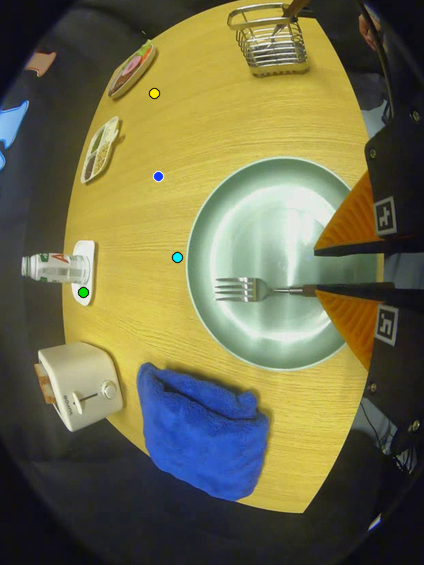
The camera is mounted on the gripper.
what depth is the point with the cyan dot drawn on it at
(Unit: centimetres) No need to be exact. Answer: 27 cm
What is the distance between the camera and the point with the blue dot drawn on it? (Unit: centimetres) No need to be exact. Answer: 30 cm
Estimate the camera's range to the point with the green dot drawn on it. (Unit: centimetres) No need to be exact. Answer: 41 cm
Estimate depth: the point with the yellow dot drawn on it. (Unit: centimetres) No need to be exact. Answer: 32 cm
